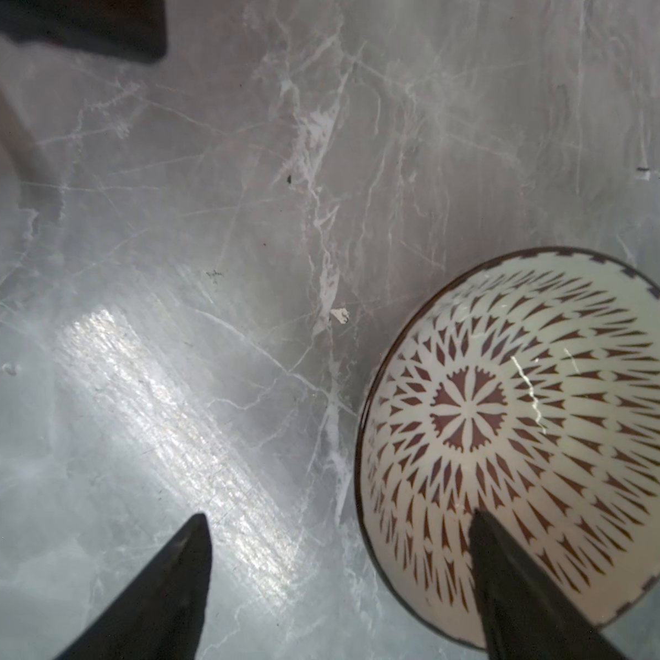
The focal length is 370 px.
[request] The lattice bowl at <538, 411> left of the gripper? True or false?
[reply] false
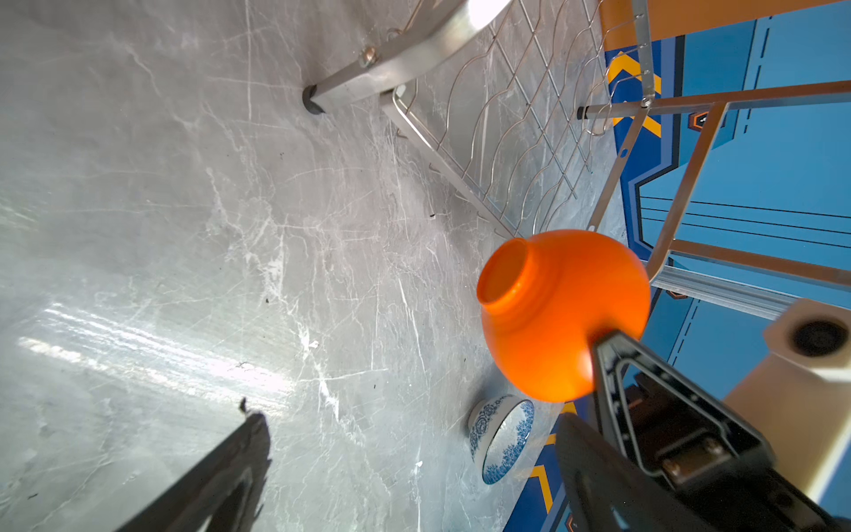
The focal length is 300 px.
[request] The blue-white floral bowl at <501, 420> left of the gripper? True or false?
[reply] false
